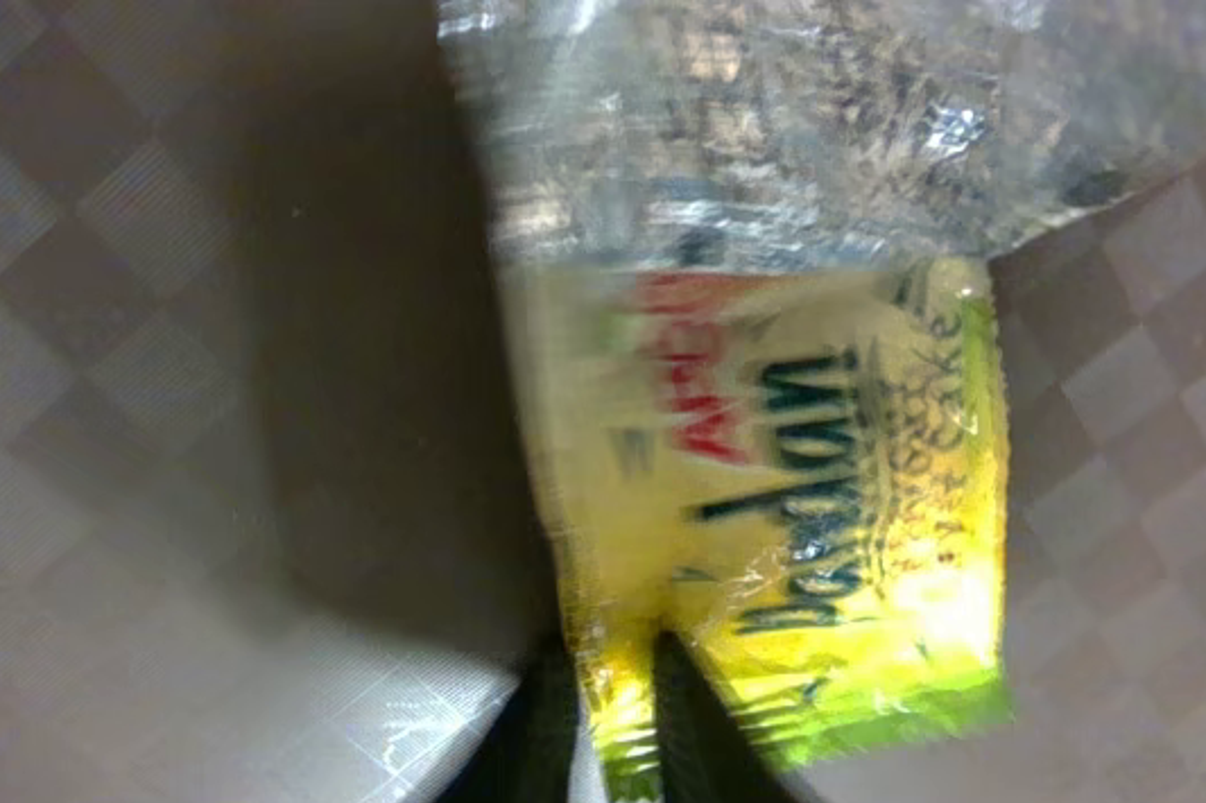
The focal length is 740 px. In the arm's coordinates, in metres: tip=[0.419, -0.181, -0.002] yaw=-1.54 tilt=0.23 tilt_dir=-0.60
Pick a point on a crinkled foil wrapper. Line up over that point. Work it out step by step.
Crinkled foil wrapper: pixel (722, 134)
Spot straight below the gripper: (597, 668)
Offset right in the image ≈ 0.012 m
Offset up in the image ≈ 0.065 m
Image right, in the arm's axes = (cos(yaw), sin(yaw)) = (cos(-1.54), sin(-1.54)) = (0.031, -1.000)
Image up, in the arm's axes = (-sin(yaw), cos(yaw)) = (1.000, 0.031)
Move = offset right · image right + offset up · image up = 0.012 · (0.031, -1.000) + 0.065 · (1.000, 0.031) = (0.065, -0.010) m
New position = tip + move = (0.419, -0.181) + (0.065, -0.010) = (0.484, -0.191) m
Length of the move = √(0.065² + (-0.010)²) = 0.066 m
Lined up before the move (within 0.02 m)? 0.066 ≥ 0.02, so no
